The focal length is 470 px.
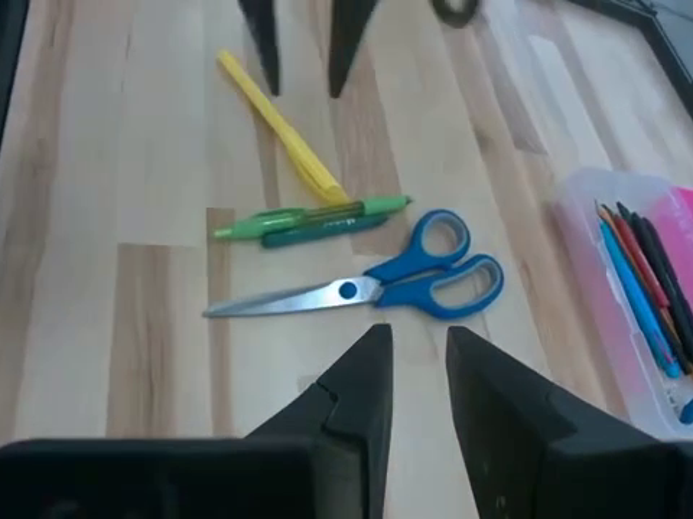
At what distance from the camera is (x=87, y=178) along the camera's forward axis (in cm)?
25.7

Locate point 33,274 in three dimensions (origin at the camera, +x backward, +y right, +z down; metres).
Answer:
(-0.226, -0.144, 0.007)

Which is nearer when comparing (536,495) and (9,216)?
(536,495)

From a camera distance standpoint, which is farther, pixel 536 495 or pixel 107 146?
pixel 107 146

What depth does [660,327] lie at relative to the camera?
0.356m

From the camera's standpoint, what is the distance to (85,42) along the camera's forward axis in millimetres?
296

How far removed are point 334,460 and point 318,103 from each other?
33.6 centimetres

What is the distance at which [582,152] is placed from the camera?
1.493 feet

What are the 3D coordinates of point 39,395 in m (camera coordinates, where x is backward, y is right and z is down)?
(-0.206, -0.129, 0.058)

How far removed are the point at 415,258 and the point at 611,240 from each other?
0.197 metres

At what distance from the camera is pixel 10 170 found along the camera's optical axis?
0.803 ft

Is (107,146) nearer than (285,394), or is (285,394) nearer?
(285,394)

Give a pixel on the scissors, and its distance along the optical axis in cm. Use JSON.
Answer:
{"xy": [390, 286], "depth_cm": 29.0}

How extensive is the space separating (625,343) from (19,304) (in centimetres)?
36.8

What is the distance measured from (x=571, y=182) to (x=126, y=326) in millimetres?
338

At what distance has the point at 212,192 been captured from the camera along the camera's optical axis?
0.280 meters

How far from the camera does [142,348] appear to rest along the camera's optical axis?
0.750 ft

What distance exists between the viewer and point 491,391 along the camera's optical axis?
0.075 metres
